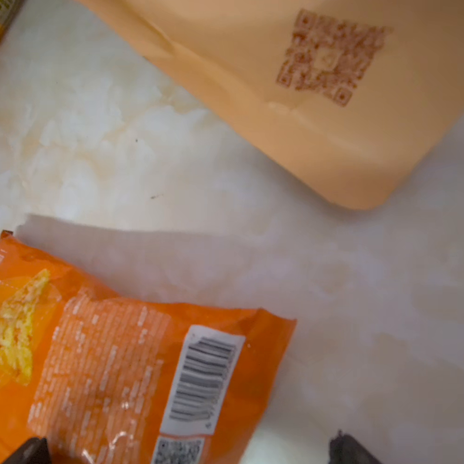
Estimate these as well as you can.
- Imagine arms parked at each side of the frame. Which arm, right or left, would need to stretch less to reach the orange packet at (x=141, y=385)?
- Left
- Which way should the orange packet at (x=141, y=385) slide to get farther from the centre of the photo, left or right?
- Left
